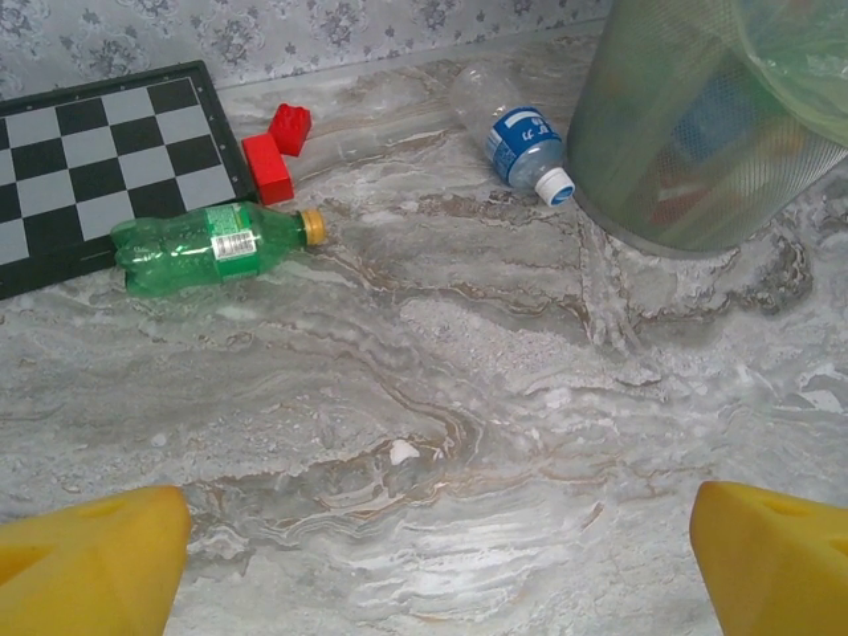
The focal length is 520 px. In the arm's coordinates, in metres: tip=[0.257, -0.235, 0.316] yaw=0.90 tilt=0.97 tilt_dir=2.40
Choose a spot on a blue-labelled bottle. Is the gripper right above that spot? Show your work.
Blue-labelled bottle: at (525, 151)
Where the gripper would land: (389, 589)
Error right in the image ≈ 0.104 m
Error up in the image ≈ 0.352 m
Image right, in the arm's axes = (cos(yaw), sin(yaw)) = (cos(0.90), sin(0.90)) = (0.622, 0.783)
Image up, in the arm's axes = (-sin(yaw), cos(yaw)) = (-0.783, 0.622)
Move = error right × image right + error up × image up = 0.104 × (0.622, 0.783) + 0.352 × (-0.783, 0.622) = (-0.211, 0.300) m
Target = tip + move = (0.257, -0.235) + (-0.211, 0.300) = (0.046, 0.065) m
Length of the move = √((-0.211)² + 0.300²) = 0.367 m
Lined up (within 0.02 m)? 0.367 ≥ 0.02, so no
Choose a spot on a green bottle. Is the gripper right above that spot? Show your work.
Green bottle: at (219, 244)
Where the gripper would land: (389, 589)
Error right in the image ≈ -0.143 m
Error up in the image ≈ 0.232 m
Image right, in the arm's axes = (cos(yaw), sin(yaw)) = (cos(0.90), sin(0.90)) = (0.622, 0.783)
Image up, in the arm's axes = (-sin(yaw), cos(yaw)) = (-0.783, 0.622)
Move = error right × image right + error up × image up = -0.143 × (0.622, 0.783) + 0.232 × (-0.783, 0.622) = (-0.271, 0.032) m
Target = tip + move = (0.257, -0.235) + (-0.271, 0.032) = (-0.014, -0.203) m
Length of the move = √((-0.271)² + 0.032²) = 0.273 m
Lined up (within 0.02 m)? 0.273 ≥ 0.02, so no
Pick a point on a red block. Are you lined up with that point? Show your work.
Red block: at (269, 171)
Where the gripper would land: (389, 589)
Error right in the image ≈ -0.126 m
Error up in the image ≈ 0.332 m
Image right, in the arm's axes = (cos(yaw), sin(yaw)) = (cos(0.90), sin(0.90)) = (0.622, 0.783)
Image up, in the arm's axes = (-sin(yaw), cos(yaw)) = (-0.783, 0.622)
Move = error right × image right + error up × image up = -0.126 × (0.622, 0.783) + 0.332 × (-0.783, 0.622) = (-0.338, 0.108) m
Target = tip + move = (0.257, -0.235) + (-0.338, 0.108) = (-0.081, -0.127) m
Length of the move = √((-0.338)² + 0.108²) = 0.355 m
Lined up (within 0.02 m)? 0.355 ≥ 0.02, so no
